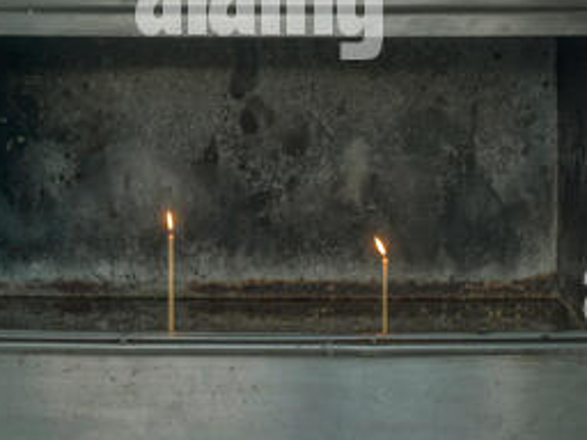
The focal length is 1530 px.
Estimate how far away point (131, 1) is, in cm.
223.5
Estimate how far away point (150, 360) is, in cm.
215.5
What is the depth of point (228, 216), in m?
2.676
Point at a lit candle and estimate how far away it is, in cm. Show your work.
Position in the image: (170, 271)
Endpoints: (168, 209), (173, 331)
Size in the image = sqrt((173 - 168)**2 + (331 - 209)**2) = 122 px
True size ~ 18.0 cm
Depth = focal length * true size / size in the image = 1530 * 18.0 / 122 = 225.7 cm
